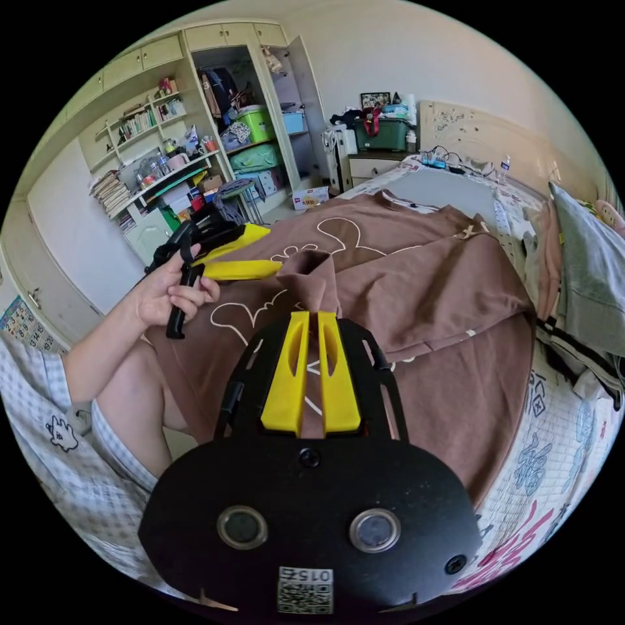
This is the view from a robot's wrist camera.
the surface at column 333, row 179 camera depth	1762 millimetres
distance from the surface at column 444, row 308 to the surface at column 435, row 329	39 millimetres
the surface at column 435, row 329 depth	194 millimetres
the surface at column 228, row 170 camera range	1455 millimetres
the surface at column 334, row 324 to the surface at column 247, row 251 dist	392 millimetres
